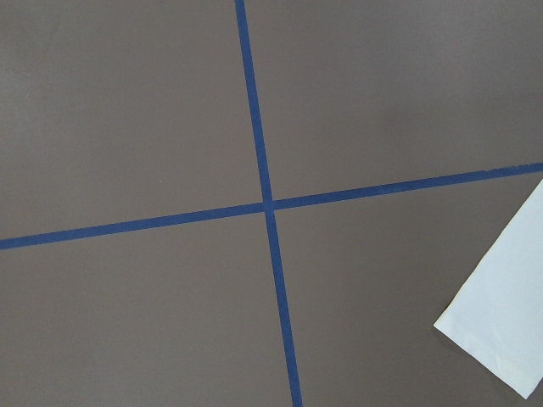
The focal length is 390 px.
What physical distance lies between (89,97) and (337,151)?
26.5 centimetres

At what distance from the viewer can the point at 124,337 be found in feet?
1.311

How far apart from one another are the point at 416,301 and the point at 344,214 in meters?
0.116

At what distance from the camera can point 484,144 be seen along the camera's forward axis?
419mm

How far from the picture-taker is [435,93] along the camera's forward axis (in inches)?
16.58

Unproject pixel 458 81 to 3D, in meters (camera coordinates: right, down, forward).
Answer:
(0.200, -0.133, 0.423)

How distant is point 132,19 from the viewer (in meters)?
0.416

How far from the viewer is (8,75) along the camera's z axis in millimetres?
410

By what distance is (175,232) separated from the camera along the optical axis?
40.6cm

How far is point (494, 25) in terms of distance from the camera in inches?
16.82

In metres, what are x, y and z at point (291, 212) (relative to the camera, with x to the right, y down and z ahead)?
(0.020, 0.007, 0.410)

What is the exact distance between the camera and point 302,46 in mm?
420

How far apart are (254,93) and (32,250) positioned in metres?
0.280

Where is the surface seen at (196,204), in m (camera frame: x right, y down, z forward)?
(-0.078, -0.001, 0.408)

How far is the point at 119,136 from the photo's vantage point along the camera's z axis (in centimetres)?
40.9

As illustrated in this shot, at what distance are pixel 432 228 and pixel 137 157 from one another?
31.6 centimetres

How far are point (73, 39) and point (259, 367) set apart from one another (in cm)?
39.2

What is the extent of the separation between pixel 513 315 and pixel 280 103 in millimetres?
328
